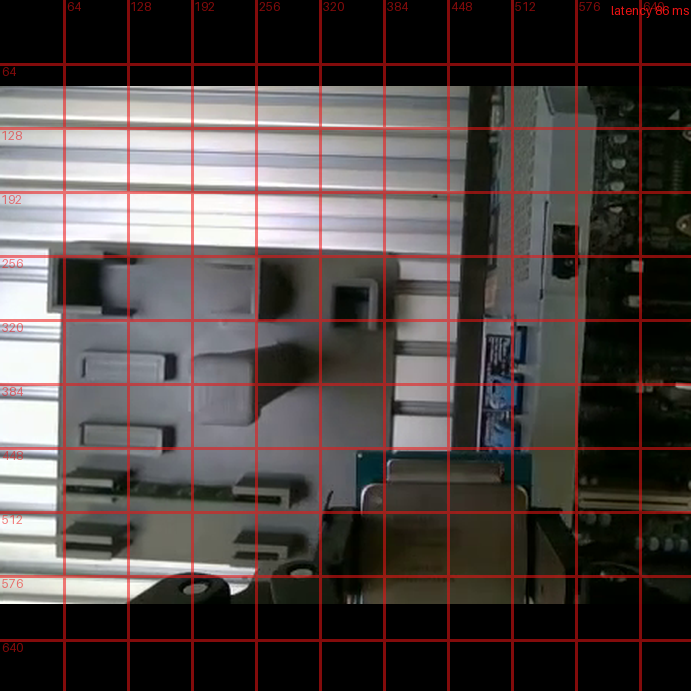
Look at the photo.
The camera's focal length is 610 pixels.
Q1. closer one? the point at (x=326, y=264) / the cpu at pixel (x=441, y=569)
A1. the cpu at pixel (x=441, y=569)

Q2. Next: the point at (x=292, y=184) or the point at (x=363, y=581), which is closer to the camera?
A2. the point at (x=363, y=581)

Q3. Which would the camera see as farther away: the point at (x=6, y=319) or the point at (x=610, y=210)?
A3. the point at (x=6, y=319)

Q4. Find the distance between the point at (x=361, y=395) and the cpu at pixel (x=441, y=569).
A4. 0.240m

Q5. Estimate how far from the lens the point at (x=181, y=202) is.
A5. 0.405m

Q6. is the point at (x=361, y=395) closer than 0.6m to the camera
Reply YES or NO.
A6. YES

